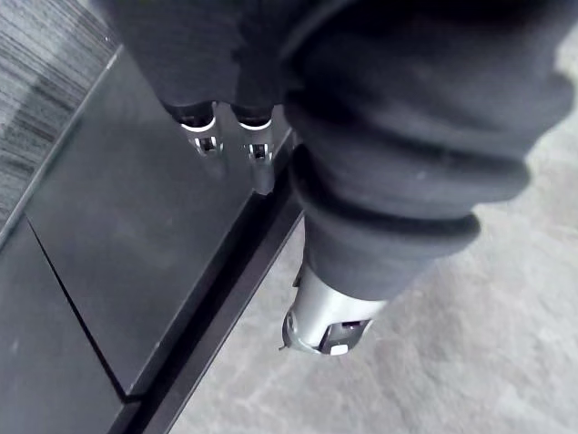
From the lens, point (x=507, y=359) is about 5.8 inches away.
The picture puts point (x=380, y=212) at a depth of 2.5 inches.
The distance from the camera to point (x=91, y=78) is 21.4 inches.
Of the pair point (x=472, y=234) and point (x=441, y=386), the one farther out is point (x=441, y=386).
